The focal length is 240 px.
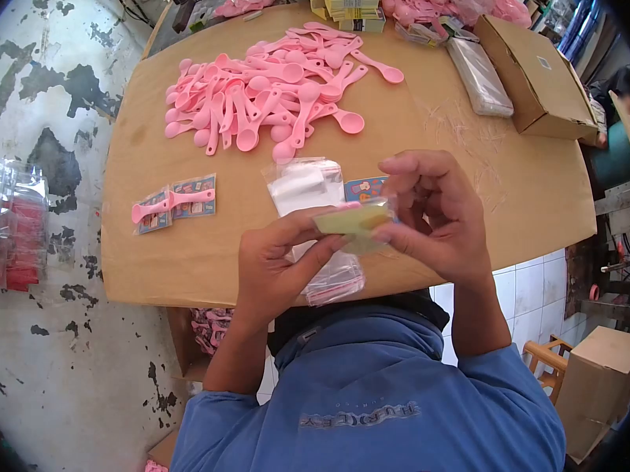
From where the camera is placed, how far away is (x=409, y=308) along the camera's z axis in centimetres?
45.8

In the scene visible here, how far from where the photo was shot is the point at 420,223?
0.734 ft

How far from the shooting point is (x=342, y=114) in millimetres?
338

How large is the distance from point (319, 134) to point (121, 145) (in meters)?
0.46

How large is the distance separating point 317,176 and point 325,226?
0.16m

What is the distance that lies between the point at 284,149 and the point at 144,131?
352mm

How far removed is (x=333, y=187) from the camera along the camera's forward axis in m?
0.33

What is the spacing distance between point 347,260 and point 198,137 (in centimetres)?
32.9

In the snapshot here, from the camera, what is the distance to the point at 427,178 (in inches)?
7.07

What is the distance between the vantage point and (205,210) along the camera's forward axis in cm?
36.2

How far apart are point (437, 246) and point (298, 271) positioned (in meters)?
0.12

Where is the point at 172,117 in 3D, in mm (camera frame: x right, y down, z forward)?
(-282, -235, 379)

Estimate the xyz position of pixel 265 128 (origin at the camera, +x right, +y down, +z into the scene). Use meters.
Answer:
(-0.078, -0.173, 0.354)

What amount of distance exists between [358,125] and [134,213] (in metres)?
0.43

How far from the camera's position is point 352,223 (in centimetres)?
19.6

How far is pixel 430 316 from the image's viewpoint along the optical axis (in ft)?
1.53

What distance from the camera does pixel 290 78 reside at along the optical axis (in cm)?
33.7

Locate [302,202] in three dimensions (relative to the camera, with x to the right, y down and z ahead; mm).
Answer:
(-18, -46, 334)
